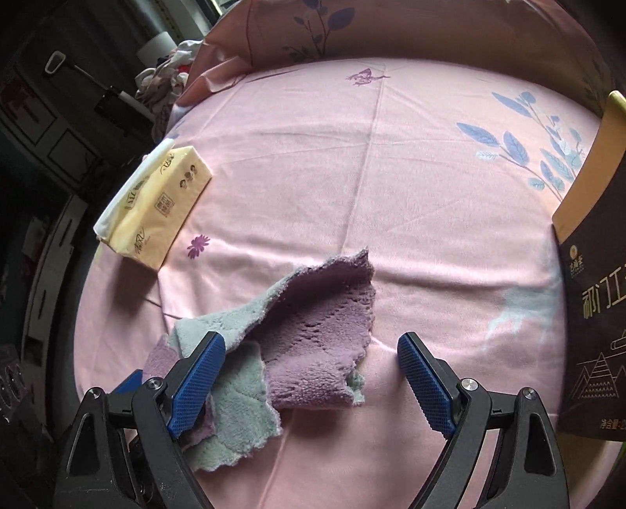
Input: The point at (143, 198) vs the point at (374, 277): is the first one nearer the camera? Reply YES or NO.
Output: NO
Input: What's the z-distance of the point at (466, 188) from the camera (cm)? Reply in plain English.
Output: Looks like 13.9 cm.
Input: Let me know the depth of the point at (455, 310). Report lengths in cm. Reply in plain English.
Output: It's roughly 11.4 cm from the lens.
Input: Say how far the point at (426, 400) is from the point at (278, 210). Report lengths in cm. Reply in plain English.
Output: About 15.8 cm, straight-line.
Input: How far from the camera would you say the point at (279, 221) is (cm)? Reply in plain English.
Output: 17.5 cm or so.
